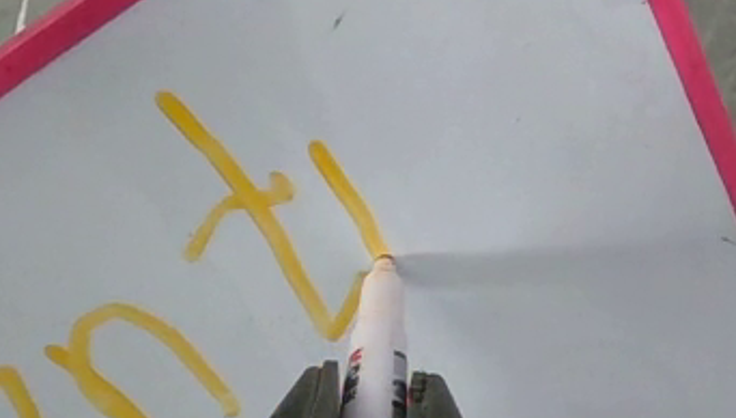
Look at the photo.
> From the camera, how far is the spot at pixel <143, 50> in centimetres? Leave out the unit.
16.0
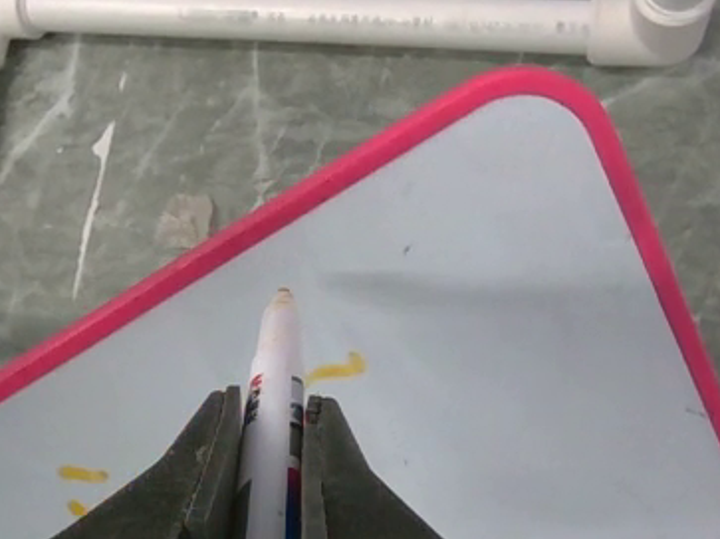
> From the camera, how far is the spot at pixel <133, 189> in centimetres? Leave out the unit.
45.5
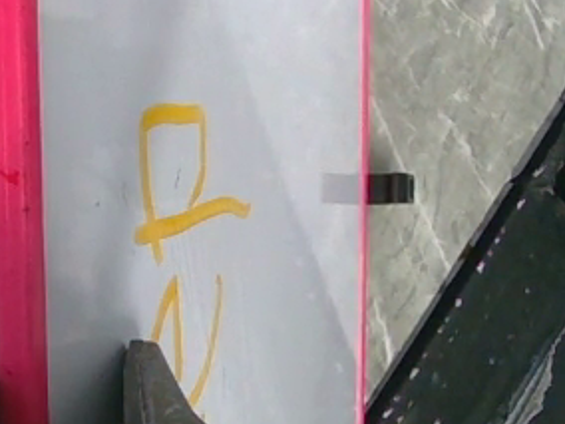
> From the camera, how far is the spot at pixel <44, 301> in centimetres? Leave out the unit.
11.6
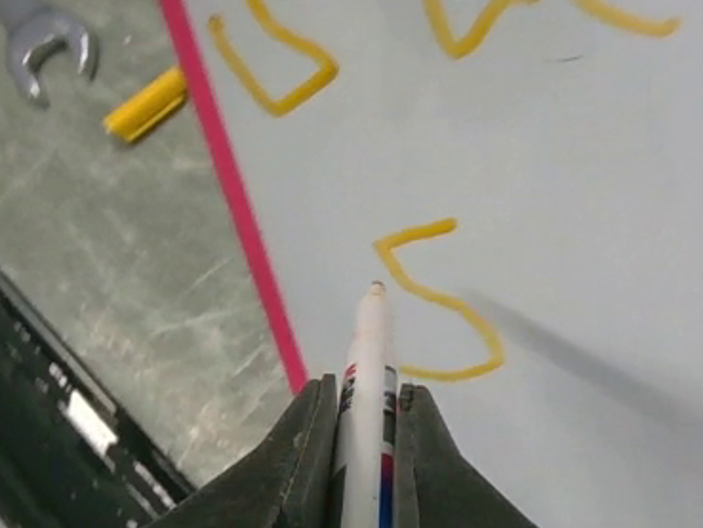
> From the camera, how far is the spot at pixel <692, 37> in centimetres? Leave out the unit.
17.8
